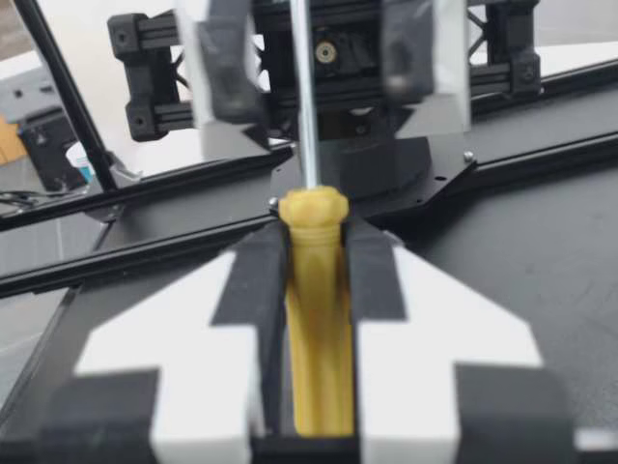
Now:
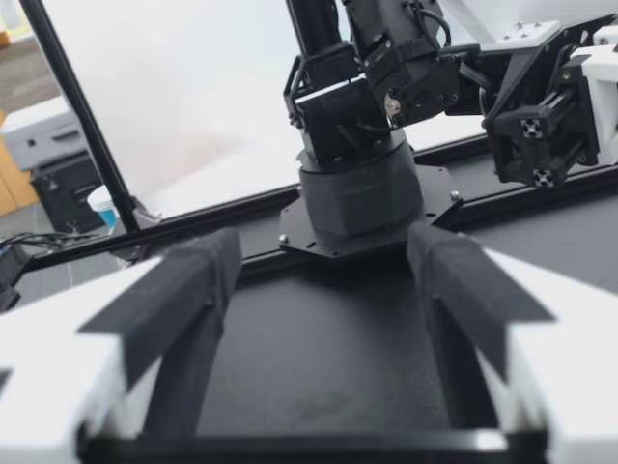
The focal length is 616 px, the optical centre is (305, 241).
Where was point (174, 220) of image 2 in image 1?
[155, 179]
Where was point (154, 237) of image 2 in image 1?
[133, 196]
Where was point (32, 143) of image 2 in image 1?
[19, 94]
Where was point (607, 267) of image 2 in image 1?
out of view
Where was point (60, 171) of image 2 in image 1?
[48, 124]
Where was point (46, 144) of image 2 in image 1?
[34, 95]
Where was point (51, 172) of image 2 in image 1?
[39, 125]
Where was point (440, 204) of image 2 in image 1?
[452, 166]
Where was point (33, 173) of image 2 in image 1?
[20, 125]
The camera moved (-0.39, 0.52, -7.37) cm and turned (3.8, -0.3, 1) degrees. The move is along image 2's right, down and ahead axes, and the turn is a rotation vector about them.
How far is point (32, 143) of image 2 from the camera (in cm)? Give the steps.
Match in image 1: (19, 94)
Lens distortion: small
Without the rotation = (19, 94) rotated by (-3.8, 0.3, -1) degrees = (25, 142)
Parallax in x = 25 − 32 = -7 px, too small to triangulate
Depth by eye ≈ 308.4 cm
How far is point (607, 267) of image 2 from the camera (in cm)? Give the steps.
Match in image 1: out of view, so can't triangulate
Depth by eye ≈ 52.7 cm
